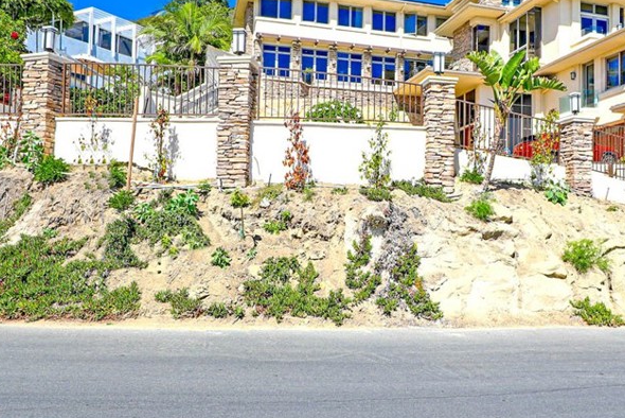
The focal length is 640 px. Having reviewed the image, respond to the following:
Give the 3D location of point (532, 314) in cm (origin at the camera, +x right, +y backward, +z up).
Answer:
(436, -1240, -209)

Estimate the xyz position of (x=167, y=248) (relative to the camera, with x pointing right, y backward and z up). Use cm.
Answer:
(-284, -1331, -77)

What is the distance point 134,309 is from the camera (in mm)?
11989

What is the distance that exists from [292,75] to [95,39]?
2101 cm

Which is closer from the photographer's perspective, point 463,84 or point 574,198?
point 574,198

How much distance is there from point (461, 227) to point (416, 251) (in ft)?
4.35

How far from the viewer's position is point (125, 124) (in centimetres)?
1570

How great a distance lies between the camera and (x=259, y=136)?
50.0 ft

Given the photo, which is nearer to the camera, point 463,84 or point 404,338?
point 404,338

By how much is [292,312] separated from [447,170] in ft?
17.7

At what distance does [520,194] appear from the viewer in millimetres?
15224

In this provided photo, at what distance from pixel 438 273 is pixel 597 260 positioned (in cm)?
380

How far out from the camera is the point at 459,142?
16.2 meters

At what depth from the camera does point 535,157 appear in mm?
15914

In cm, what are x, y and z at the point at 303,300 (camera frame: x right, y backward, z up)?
(-14, -1211, -169)

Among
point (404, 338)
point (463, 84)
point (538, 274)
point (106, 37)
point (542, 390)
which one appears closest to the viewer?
point (542, 390)

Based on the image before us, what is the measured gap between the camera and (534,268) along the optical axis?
42.8ft

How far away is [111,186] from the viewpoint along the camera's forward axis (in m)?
14.7

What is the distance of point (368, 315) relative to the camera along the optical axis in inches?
474

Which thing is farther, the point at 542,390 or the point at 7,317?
the point at 7,317

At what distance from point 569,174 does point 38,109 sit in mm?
13112

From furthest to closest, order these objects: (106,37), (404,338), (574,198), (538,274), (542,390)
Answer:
(106,37)
(574,198)
(538,274)
(404,338)
(542,390)

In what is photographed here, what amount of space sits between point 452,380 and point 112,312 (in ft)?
21.0
